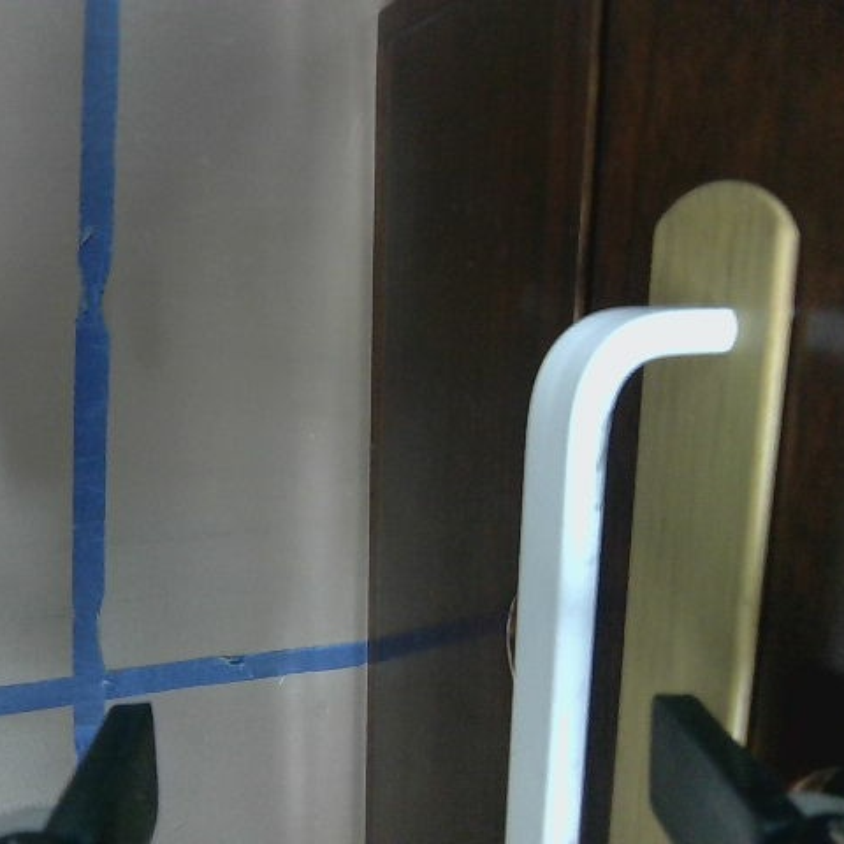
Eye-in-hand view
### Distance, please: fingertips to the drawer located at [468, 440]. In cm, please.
9

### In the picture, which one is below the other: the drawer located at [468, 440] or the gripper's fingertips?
the gripper's fingertips

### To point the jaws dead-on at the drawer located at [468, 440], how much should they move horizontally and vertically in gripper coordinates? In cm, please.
right by 2; up by 5

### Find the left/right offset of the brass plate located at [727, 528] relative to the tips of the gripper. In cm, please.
right by 6

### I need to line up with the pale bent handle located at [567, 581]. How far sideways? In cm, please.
right by 3

